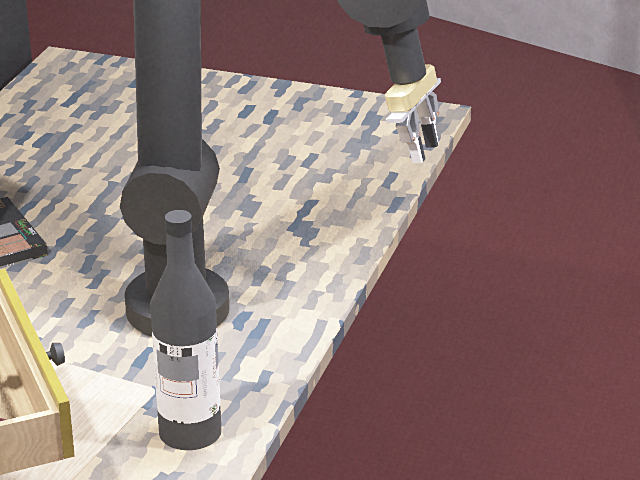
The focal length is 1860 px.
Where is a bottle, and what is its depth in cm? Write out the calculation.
Pixel: (185, 345)
Opposite edges: (152, 331), (216, 328)
Apparent size = sqrt((216 - 152)**2 + (331 - 328)**2) = 64 px
True size ~ 7.4 cm
Depth = focal length * true size / apparent size = 1860 * 7.4 / 64 = 215.1 cm
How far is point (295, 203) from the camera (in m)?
2.72
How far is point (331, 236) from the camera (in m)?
2.64
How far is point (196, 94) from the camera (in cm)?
228.7
